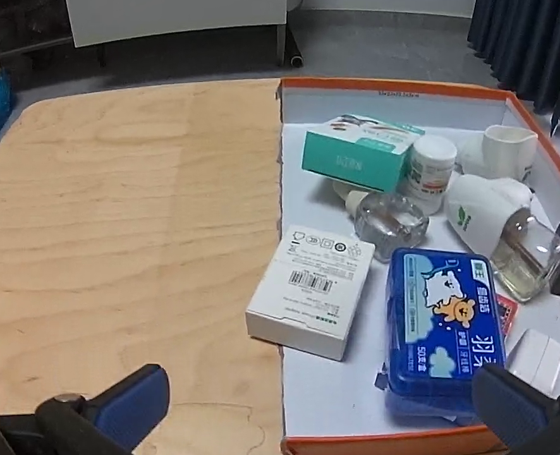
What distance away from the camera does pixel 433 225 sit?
1.126ft

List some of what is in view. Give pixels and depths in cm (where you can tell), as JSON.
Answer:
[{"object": "white box", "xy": [309, 297], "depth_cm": 26.7}, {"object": "blue tin", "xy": [448, 320], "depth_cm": 22.2}, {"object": "white jar", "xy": [432, 171], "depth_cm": 32.3}, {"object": "teal carton", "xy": [356, 155], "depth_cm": 32.1}, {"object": "clear bottle", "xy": [391, 218]}, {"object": "wooden table", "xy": [72, 222], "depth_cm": 36.2}]

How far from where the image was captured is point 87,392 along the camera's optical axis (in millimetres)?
253

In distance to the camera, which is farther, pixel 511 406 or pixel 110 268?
pixel 110 268

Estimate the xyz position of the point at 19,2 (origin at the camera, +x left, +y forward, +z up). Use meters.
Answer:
(0.831, 1.196, 0.715)

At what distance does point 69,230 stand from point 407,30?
1.699 meters

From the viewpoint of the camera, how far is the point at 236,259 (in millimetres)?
327

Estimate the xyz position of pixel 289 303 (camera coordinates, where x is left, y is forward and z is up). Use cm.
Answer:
(-0.5, 26.4, -4.3)

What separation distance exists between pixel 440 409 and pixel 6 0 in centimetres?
157.3

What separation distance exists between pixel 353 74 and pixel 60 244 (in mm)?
1242

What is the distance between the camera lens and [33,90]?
1.416 m

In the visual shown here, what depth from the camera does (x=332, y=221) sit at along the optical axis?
35.0cm

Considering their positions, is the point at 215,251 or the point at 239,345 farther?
the point at 215,251

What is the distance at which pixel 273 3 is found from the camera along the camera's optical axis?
1.184 m

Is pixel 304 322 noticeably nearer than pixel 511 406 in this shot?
No

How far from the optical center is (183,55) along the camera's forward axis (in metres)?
1.498

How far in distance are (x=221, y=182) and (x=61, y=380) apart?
0.204 meters

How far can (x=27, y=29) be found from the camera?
1273 mm
